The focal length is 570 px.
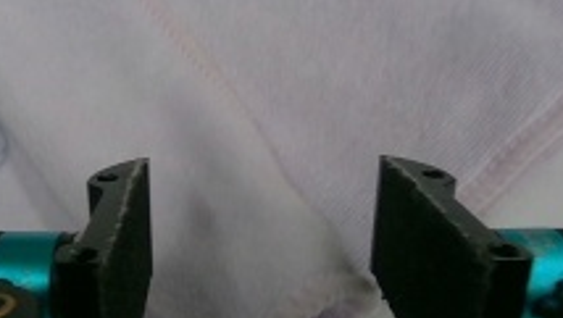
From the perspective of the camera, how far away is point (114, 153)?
125 mm

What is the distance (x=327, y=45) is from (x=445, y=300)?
82mm

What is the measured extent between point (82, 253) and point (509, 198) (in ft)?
0.273

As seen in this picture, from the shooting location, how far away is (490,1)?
14.5 centimetres

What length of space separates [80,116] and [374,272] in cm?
7.7

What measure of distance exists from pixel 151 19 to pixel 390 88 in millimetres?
63

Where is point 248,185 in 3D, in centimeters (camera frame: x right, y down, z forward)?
(-0.7, 0.5, 11.2)

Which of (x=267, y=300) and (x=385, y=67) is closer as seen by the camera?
(x=267, y=300)

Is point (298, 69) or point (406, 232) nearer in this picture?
point (406, 232)

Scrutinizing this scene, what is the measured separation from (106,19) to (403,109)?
8.0cm

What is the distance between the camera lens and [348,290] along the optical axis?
99 mm

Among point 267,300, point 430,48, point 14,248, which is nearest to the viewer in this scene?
point 14,248

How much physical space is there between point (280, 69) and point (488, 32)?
48 millimetres

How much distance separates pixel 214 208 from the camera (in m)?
0.111

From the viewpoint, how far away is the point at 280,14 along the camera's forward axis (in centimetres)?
15.4

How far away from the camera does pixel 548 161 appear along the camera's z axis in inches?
5.31

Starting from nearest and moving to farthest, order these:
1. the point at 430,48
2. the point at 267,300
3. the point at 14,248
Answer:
the point at 14,248
the point at 267,300
the point at 430,48

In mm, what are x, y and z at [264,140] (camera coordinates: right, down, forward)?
(-4, -4, 128)

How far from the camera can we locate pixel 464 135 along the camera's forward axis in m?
0.124

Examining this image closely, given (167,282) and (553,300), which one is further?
(167,282)

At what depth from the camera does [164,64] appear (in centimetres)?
13.7

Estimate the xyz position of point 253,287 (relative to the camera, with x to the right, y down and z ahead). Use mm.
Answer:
(-5, 22, 97)

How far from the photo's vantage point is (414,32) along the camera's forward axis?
0.470ft
